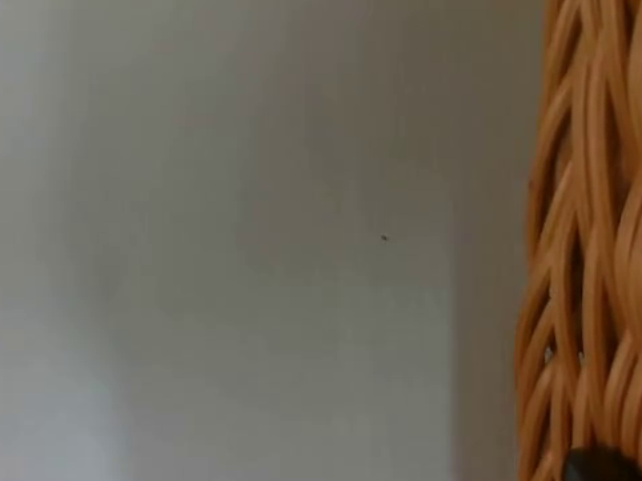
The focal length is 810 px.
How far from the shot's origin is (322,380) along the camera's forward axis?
0.170m

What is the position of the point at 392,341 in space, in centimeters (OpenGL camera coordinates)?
(1.6, -2.2, -17.7)

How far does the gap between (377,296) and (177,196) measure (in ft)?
0.161

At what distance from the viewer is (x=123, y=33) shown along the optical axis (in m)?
0.143

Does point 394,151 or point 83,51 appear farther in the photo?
point 394,151

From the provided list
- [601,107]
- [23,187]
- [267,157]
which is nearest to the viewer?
[601,107]

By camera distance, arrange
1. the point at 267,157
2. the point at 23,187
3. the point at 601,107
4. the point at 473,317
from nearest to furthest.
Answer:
the point at 601,107
the point at 23,187
the point at 267,157
the point at 473,317

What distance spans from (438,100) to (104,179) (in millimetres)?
72

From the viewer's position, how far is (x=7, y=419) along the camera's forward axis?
0.141 m

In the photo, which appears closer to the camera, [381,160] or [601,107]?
[601,107]

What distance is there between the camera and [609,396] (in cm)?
11.2

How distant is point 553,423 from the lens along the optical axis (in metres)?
0.134

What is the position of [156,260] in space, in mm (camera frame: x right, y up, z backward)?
(-30, -4, -151)

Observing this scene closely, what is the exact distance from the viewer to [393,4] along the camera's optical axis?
0.168 metres

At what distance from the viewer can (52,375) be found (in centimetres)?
14.4

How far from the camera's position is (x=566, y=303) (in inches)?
5.09

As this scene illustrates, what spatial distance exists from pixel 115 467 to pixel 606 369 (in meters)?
0.091

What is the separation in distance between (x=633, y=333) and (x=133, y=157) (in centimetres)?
8.8

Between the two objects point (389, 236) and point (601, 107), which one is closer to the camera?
point (601, 107)

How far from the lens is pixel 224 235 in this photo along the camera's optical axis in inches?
6.16

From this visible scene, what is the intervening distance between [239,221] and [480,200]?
0.185ft

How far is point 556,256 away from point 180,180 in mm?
68

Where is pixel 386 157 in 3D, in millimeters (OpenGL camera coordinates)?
(14, 17, -171)
